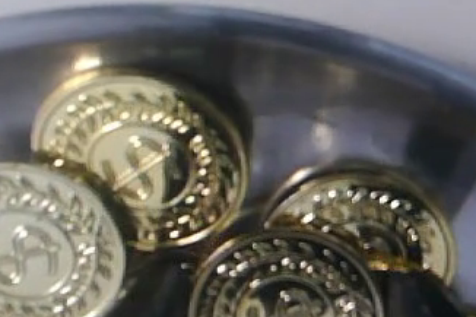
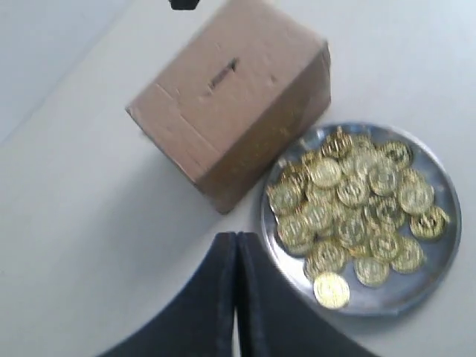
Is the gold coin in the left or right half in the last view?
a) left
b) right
b
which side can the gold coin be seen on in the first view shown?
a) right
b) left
b
